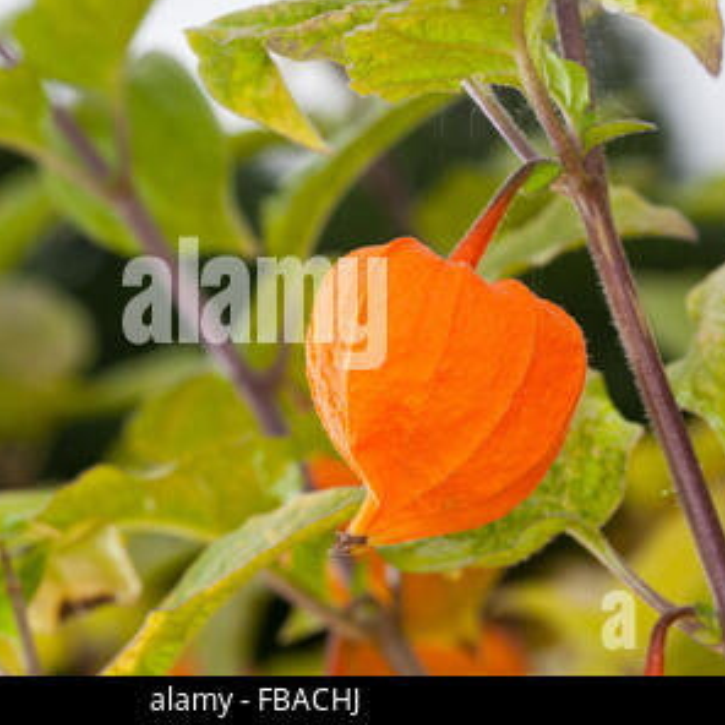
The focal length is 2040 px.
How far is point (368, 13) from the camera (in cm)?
31.5
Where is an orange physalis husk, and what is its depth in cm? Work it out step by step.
Pixel: (442, 385)
Edges: (412, 238), (469, 527)
Apparent size = sqrt((469 - 412)^2 + (527 - 238)^2) = 295 px
True size: about 4.4 cm
Depth = focal length * true size / apparent size = 2040 * 4.4 / 295 = 30.4 cm
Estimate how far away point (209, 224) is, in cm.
50.2
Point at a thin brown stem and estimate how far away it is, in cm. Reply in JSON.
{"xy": [650, 363], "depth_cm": 31.8}
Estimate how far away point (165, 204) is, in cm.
50.6
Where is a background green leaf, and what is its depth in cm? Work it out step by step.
Pixel: (182, 469)
Edges: (45, 510), (287, 442)
Apparent size = sqrt((287 - 45)^2 + (510 - 442)^2) = 251 px
True size: about 5.2 cm
Depth = focal length * true size / apparent size = 2040 * 5.2 / 251 = 42.3 cm
